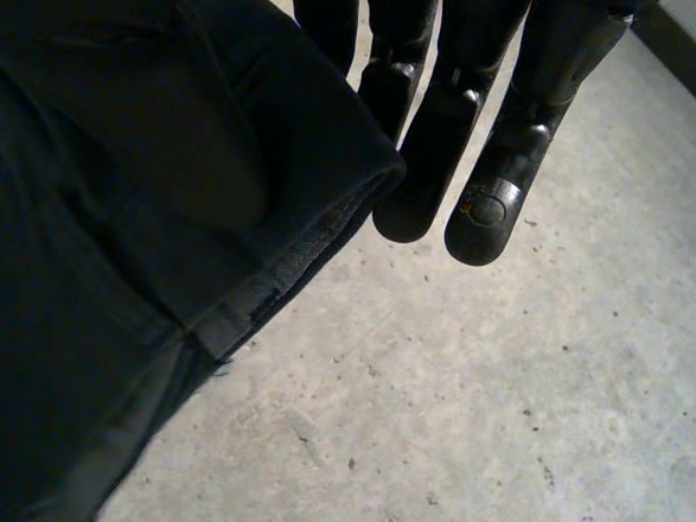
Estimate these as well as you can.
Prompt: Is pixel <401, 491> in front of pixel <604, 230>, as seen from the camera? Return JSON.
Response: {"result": true}

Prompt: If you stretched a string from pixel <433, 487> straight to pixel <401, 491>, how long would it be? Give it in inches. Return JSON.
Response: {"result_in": 1.7}

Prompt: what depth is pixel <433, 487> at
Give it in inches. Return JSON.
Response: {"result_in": 22.5}

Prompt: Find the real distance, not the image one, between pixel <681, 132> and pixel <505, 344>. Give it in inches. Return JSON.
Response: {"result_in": 30.3}

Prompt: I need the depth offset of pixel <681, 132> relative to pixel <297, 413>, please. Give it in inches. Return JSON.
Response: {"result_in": 20.1}

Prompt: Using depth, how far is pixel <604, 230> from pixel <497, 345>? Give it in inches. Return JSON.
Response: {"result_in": 13.7}

